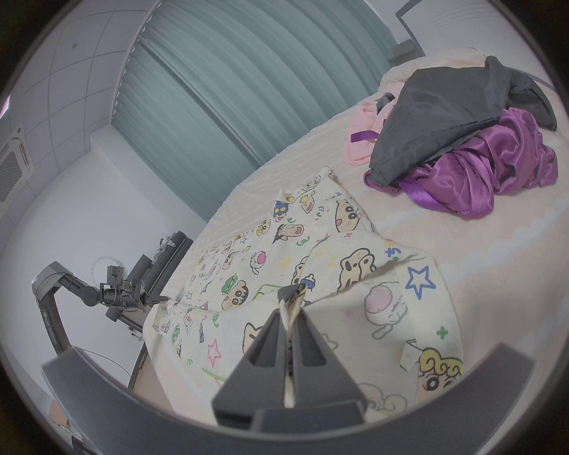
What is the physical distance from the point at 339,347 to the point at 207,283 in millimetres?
336

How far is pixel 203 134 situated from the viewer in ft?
4.653

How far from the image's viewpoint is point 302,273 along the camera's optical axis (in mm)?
176

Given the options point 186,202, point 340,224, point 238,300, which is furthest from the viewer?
point 186,202

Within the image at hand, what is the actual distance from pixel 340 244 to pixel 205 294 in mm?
306

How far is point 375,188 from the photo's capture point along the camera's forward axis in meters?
0.190

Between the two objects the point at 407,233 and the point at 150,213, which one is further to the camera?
the point at 150,213

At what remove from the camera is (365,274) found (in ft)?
0.380

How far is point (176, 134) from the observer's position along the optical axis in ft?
4.688

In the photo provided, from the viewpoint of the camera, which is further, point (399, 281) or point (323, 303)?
point (323, 303)

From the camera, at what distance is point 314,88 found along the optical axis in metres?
0.992

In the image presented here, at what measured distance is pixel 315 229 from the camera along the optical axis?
0.223 metres

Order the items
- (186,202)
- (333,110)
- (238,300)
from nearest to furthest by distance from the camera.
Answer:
1. (238,300)
2. (333,110)
3. (186,202)

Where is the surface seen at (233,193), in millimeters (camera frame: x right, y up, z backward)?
(-434, 293, -1268)

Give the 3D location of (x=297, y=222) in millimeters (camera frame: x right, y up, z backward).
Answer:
(23, 9, -267)

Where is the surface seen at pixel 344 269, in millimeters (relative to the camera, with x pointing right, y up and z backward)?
(57, -39, -137)

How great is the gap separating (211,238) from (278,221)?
466 mm

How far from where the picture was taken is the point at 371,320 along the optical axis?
10.0 cm

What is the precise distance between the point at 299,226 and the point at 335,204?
8.0 centimetres

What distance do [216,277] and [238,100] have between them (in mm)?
1578

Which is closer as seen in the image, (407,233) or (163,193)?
(407,233)

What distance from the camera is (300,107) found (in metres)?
1.125

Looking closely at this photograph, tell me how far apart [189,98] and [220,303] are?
1940 millimetres
